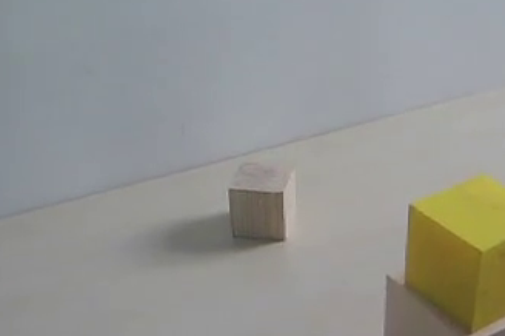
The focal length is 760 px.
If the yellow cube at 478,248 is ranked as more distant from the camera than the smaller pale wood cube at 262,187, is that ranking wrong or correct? wrong
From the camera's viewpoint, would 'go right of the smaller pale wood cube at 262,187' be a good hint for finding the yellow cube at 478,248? yes
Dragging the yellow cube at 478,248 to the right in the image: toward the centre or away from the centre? away from the centre
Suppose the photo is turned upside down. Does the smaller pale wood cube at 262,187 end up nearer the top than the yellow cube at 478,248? no
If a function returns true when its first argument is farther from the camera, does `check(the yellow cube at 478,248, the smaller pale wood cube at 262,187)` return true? no
